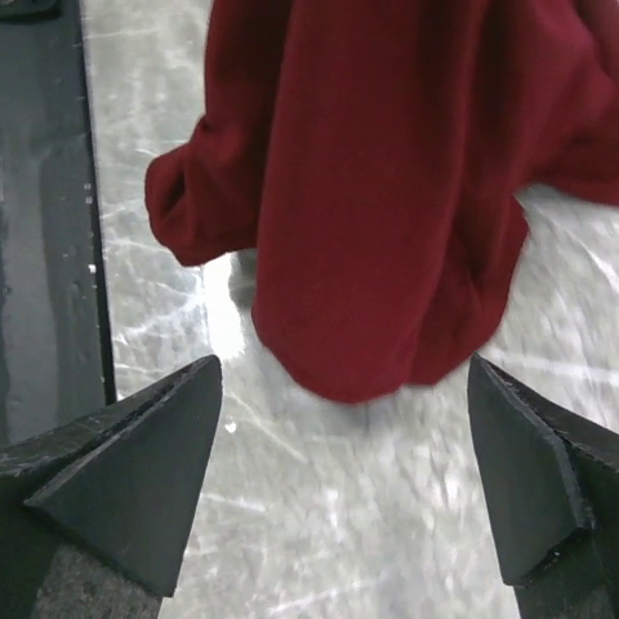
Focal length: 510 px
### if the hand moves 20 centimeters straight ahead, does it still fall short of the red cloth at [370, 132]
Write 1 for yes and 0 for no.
0

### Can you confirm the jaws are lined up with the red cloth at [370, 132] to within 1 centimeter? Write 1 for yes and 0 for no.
0

